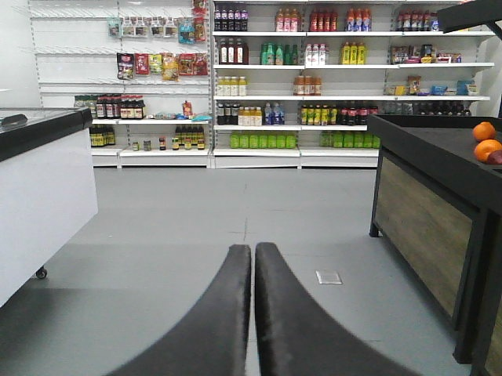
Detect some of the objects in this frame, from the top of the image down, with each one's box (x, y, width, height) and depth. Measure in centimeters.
1. snack bag: [195, 17, 11, 25], 391.5 cm
2. yellow bottle: [349, 42, 9, 23], 378.0 cm
3. yellow bottle: [340, 42, 11, 23], 380.2 cm
4. yellow bottle: [357, 43, 9, 22], 377.6 cm
5. snack bag: [162, 52, 16, 29], 400.4 cm
6. snack bag: [117, 53, 17, 27], 398.7 cm
7. snack bag: [135, 53, 14, 22], 399.7 cm
8. snack bag: [148, 54, 14, 20], 399.7 cm
9. white store shelf: [214, 95, 90, 7], 385.7 cm
10. white checkout counter: [0, 108, 97, 198], 145.2 cm
11. black produce stand: [368, 115, 134, 261], 155.0 cm
12. orange fruit: [473, 121, 24, 20], 144.1 cm
13. green bottle: [230, 132, 10, 17], 404.7 cm
14. orange fruit: [474, 139, 28, 23], 123.2 cm

